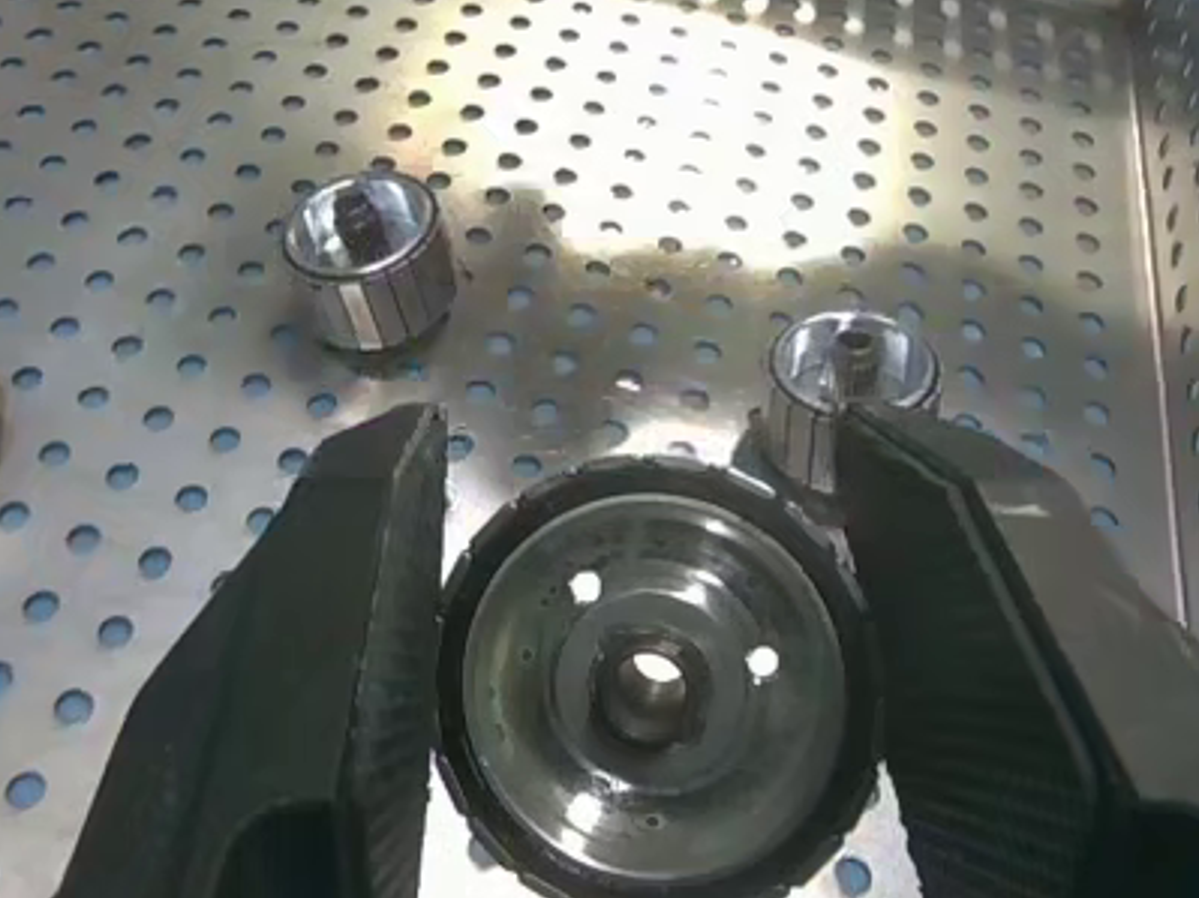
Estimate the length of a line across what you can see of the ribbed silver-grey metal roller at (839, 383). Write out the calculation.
True size ≈ 3.6 cm
Edges: (764, 449), (902, 328)
Size in the image = sqrt((902 - 764)^2 + (449 - 328)^2) = 184 px
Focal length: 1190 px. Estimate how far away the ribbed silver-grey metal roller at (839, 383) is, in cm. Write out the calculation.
Distance = focal length * true size / size in the image = 1190 * 3.6 / 184 = 23.3 cm
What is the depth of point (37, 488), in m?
0.23
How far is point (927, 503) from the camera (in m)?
0.08
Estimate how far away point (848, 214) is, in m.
0.29
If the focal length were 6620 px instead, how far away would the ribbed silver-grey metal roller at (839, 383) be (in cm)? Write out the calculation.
Distance = focal length * true size / size in the image = 6620 * 3.6 / 184 = 129.5 cm
